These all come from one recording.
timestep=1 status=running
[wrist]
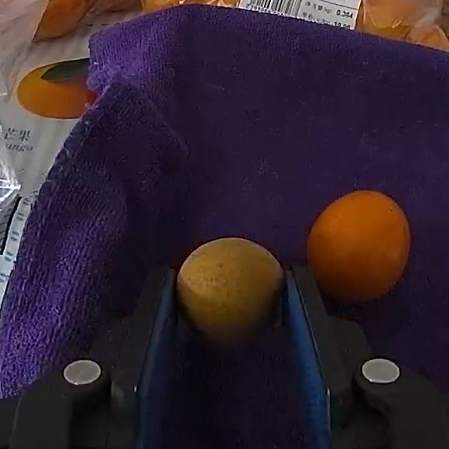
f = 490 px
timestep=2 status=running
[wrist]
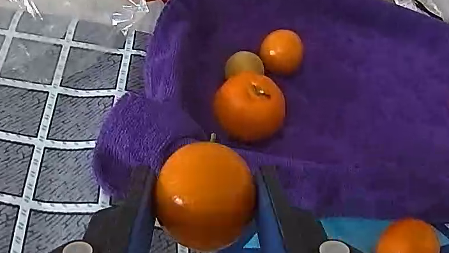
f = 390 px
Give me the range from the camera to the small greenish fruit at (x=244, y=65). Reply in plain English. Looking through the camera, the small greenish fruit at (x=244, y=65) is about 10.0 inches away.
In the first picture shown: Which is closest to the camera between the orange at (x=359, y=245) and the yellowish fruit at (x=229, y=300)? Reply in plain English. Comparing how far the orange at (x=359, y=245) and the yellowish fruit at (x=229, y=300) are from the camera, the nearer is the yellowish fruit.
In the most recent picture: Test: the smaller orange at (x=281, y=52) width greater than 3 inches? no
